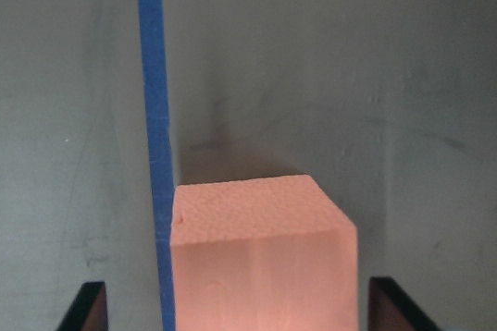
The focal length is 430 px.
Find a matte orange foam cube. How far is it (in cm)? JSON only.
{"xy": [266, 248], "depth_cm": 13.4}
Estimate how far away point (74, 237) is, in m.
0.195
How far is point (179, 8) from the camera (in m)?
0.176
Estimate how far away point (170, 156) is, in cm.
18.8
